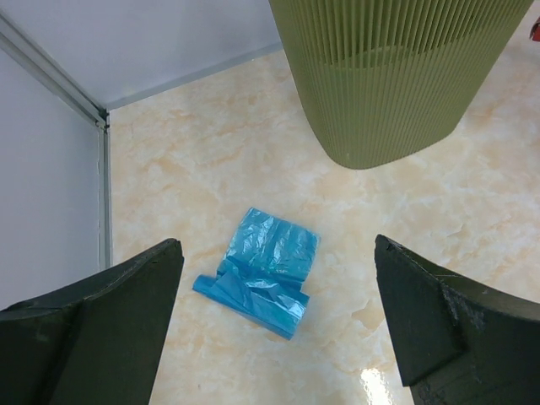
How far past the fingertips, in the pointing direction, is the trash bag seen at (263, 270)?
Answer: Estimated 0.124 metres.
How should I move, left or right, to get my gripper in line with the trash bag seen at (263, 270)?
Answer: I'd say left.
